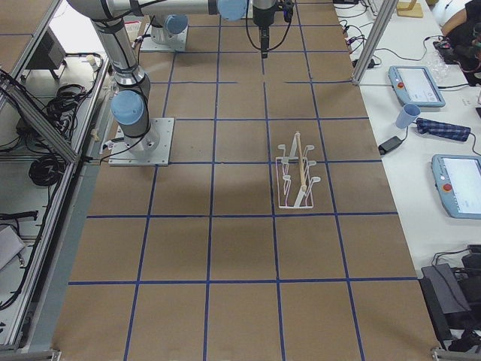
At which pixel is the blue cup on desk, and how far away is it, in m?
(409, 112), 1.309 m
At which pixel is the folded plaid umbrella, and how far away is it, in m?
(426, 126), 1.326 m
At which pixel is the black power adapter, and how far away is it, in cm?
(384, 148), 127.6 cm
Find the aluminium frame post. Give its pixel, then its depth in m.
(384, 15), 1.104 m
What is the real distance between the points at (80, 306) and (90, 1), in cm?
90.0
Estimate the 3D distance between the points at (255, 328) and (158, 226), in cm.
49.0
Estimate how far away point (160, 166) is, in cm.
117.4
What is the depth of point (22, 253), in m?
1.637
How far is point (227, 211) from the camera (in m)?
1.074
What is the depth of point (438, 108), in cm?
141.6
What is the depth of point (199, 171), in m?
1.160
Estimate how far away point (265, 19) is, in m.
0.893
